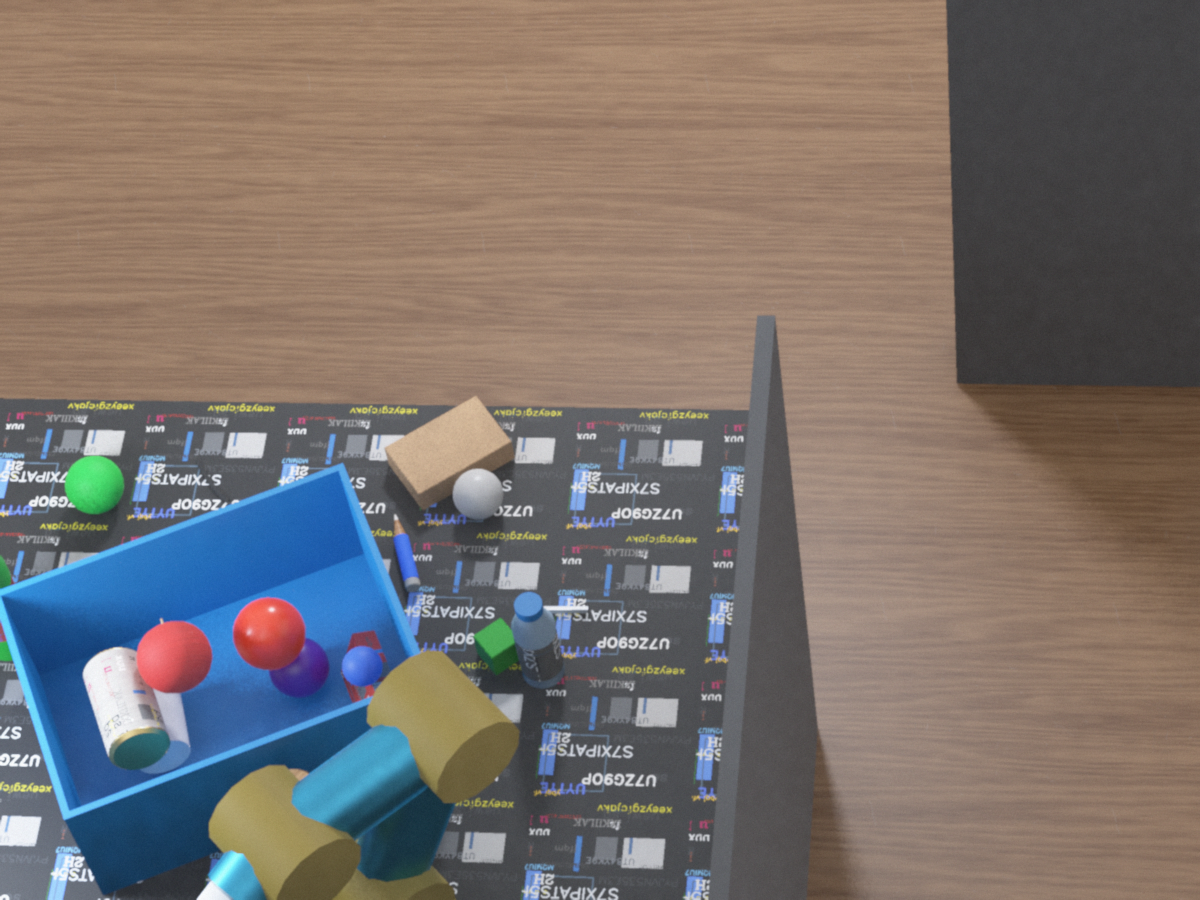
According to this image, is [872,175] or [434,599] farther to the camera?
[872,175]

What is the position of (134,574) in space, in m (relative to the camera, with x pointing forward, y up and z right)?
(3.493, -0.136, -0.507)

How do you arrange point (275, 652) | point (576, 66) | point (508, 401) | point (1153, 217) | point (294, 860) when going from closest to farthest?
point (294, 860)
point (275, 652)
point (1153, 217)
point (508, 401)
point (576, 66)

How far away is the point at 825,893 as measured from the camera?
414.7 centimetres

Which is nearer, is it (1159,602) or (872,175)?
(1159,602)

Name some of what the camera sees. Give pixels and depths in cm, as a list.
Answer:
- bottle [537, 642]: 341.9 cm
- can [126, 710]: 335.2 cm

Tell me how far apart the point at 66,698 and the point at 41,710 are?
142 mm

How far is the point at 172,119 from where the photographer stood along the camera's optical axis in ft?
16.51

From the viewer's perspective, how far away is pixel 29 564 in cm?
366.3

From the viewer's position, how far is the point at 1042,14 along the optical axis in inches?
154.69

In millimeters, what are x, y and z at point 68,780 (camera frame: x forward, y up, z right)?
(3421, -352, -567)

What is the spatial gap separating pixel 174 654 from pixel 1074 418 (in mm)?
1640

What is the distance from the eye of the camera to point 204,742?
3500 mm

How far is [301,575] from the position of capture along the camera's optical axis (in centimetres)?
360.7

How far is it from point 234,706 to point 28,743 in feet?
0.76

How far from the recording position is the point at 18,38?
516.8 centimetres

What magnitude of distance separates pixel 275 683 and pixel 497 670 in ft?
0.79

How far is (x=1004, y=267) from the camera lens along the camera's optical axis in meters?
4.35
